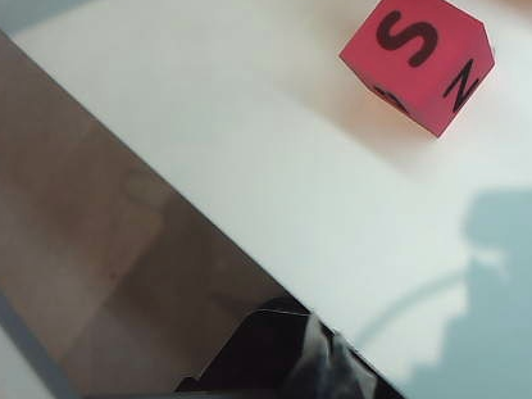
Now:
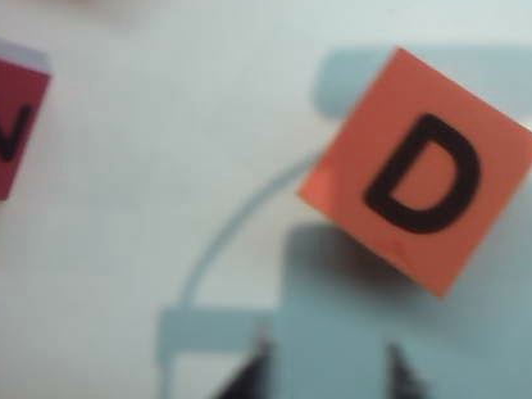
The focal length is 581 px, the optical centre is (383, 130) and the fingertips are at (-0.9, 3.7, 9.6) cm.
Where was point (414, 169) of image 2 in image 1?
out of view
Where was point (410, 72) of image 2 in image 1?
out of view
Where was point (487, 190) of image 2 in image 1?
out of view
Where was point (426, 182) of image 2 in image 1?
out of view
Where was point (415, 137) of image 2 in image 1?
out of view
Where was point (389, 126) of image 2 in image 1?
out of view
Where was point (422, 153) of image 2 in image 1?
out of view
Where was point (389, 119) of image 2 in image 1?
out of view
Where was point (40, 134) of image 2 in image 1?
[476, 101]
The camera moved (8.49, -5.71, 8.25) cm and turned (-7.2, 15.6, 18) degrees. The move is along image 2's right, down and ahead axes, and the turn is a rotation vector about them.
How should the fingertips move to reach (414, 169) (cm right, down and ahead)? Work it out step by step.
Same point in image 1: out of view, so can't triangulate
Depth ≈ 16.1 cm
Right of the camera = (x - centre x) × depth / focal length = (414 - 383) × 16.1 / 581 = 0.9 cm
Down from the camera = (y - centre y) × depth / focal length = (169 - 130) × 16.1 / 581 = 1.1 cm
Offset = (right, down, depth) - fingertips = (0.9, 1.1, 16.1) - (-0.9, 3.7, 9.6) = (1.8, -2.6, 6.5) cm
Would the fingertips close on that exact spot? no
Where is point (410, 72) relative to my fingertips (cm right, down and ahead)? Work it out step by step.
Same point in image 1: out of view, so can't triangulate
Depth ≈ 16.4 cm
Right of the camera = (x - centre x) × depth / focal length = (410 - 383) × 16.4 / 581 = 0.8 cm
Down from the camera = (y - centre y) × depth / focal length = (72 - 130) × 16.4 / 581 = -1.6 cm
Offset = (right, down, depth) - fingertips = (0.8, -1.6, 16.4) - (-0.9, 3.7, 9.6) = (1.7, -5.3, 6.8) cm
Would the fingertips close on that exact spot? no
